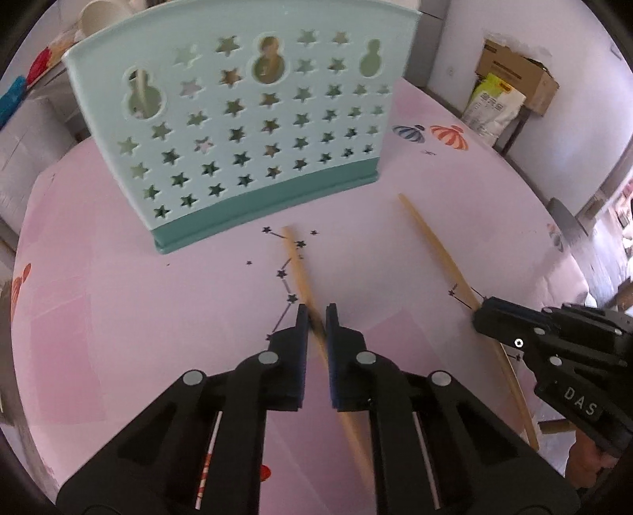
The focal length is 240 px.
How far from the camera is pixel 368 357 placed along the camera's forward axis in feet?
0.257

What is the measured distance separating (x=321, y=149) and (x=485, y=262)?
15.1cm

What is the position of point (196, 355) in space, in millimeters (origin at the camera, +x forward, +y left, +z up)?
(112, 66, -56)

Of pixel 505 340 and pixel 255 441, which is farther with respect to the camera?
pixel 505 340

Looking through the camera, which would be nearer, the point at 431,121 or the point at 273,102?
the point at 273,102

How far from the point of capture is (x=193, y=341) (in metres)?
0.116

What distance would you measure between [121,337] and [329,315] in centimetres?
13.1

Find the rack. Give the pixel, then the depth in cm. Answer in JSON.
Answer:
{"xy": [245, 131], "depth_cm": 11.2}

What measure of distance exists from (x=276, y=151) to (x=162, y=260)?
0.104 m

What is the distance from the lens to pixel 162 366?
105 mm

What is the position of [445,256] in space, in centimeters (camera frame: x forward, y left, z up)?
(15.9, -9.2, -0.3)

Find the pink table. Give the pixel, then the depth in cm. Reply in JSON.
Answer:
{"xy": [119, 301], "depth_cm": 12.1}

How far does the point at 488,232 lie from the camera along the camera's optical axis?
0.179 metres

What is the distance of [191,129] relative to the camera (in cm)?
9.5

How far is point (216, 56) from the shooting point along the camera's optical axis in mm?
71

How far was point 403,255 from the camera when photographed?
15.8 centimetres

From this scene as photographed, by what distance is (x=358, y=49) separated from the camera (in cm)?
9.4

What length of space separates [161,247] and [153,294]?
0.108 feet

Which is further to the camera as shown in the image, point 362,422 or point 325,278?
point 325,278
